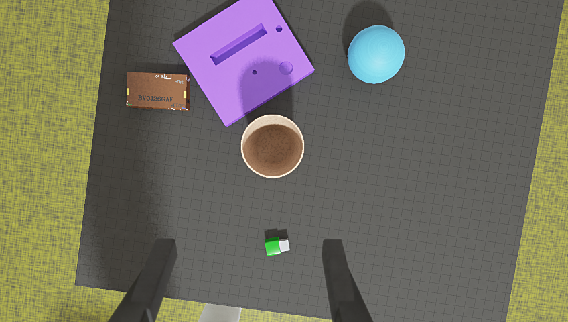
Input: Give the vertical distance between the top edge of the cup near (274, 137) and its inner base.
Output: 10 centimetres
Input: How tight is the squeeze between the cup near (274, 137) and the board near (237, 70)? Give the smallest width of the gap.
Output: 3 centimetres
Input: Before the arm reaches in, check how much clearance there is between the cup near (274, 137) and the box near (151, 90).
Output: 10 centimetres
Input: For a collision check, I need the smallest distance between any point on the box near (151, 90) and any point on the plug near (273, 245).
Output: 21 centimetres
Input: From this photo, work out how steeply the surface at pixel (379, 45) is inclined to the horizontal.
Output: 9 degrees
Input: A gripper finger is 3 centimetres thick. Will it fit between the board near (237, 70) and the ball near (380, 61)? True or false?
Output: True
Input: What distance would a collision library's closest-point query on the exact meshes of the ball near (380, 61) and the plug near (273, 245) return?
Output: 23 centimetres
